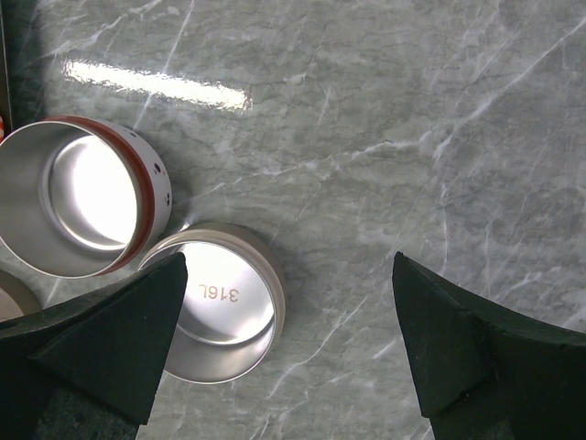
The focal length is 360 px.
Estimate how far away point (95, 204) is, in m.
0.296
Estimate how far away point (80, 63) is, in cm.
28.0
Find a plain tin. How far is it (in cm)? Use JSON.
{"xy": [224, 316], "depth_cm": 30.6}
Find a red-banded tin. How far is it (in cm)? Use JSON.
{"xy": [144, 197], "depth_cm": 24.8}
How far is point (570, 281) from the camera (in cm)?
29.0
